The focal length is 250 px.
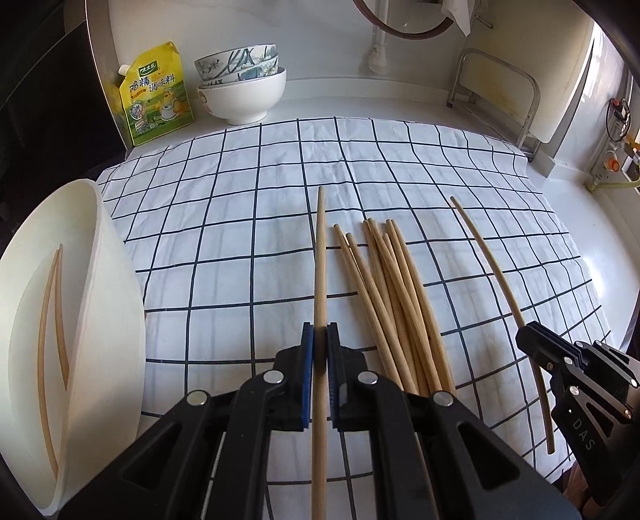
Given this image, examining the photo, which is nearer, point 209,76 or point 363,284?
point 363,284

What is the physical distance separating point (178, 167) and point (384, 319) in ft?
0.920

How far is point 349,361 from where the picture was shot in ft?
0.289

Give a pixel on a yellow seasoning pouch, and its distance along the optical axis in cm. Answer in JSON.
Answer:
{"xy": [156, 96], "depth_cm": 27.1}

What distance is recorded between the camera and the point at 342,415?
6.5cm

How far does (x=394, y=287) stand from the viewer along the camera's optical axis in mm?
161

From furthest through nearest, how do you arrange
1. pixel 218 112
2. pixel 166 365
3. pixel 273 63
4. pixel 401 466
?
1. pixel 218 112
2. pixel 273 63
3. pixel 166 365
4. pixel 401 466

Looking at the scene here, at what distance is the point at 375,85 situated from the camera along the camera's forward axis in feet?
1.216

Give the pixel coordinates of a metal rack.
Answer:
[496,92]

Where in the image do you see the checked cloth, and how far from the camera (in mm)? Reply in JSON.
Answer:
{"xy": [240, 200], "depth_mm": 212}

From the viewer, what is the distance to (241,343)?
0.473 feet

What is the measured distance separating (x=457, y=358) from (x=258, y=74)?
368 mm

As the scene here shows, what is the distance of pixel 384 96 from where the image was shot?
15.42 inches

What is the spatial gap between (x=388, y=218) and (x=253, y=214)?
0.117 meters

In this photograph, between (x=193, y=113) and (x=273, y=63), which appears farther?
(x=193, y=113)

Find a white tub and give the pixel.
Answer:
(108, 304)

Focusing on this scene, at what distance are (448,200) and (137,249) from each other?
31.2 centimetres

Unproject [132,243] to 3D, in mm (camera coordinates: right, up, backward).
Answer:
(-184, 24, -188)

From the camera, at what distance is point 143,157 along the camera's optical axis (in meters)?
0.257

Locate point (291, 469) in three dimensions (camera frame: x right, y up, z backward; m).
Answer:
(-0.016, -0.112, -0.102)

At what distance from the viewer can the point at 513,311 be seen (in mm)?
133
